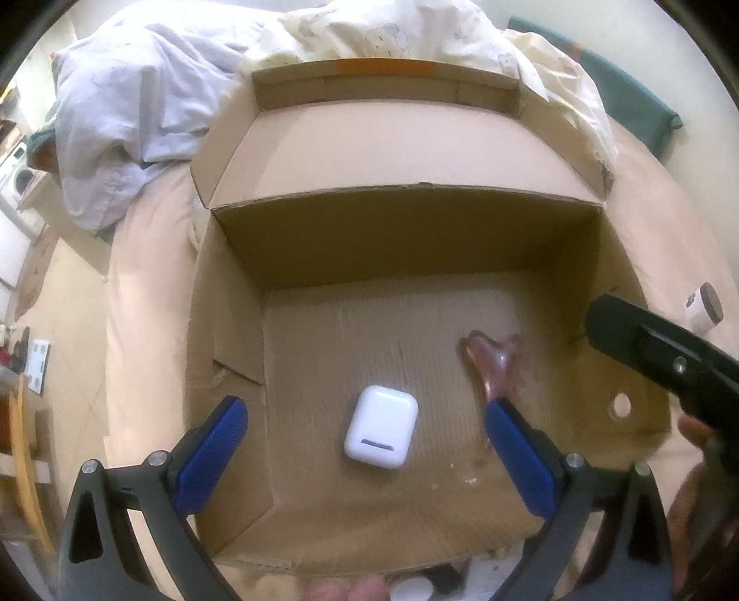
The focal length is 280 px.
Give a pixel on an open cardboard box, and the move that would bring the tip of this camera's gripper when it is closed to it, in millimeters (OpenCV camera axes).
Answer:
[230,333], offset (-82, -23, 28)

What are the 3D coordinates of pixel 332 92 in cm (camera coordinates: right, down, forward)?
(-3.4, -22.2, 22.1)

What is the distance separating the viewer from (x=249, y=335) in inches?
7.47

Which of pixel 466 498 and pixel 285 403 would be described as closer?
pixel 466 498

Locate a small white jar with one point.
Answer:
[705, 308]

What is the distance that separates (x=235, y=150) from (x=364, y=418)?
0.219m

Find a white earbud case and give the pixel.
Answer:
(381, 428)

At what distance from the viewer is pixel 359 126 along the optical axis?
187 millimetres

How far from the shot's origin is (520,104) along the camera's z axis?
21.9 cm

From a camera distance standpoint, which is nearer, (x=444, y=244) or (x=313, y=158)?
(x=313, y=158)

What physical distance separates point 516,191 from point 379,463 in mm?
197

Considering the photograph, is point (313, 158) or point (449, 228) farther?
point (449, 228)

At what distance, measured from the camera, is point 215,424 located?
0.083m

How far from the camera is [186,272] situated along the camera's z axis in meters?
0.247

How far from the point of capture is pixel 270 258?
0.189 meters

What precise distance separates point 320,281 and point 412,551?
19.9cm

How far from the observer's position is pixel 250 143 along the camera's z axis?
0.592 feet

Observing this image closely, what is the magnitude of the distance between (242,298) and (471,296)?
0.185 meters

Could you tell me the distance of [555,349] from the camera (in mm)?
218

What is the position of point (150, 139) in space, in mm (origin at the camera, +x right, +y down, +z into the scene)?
(-340, -276, 288)
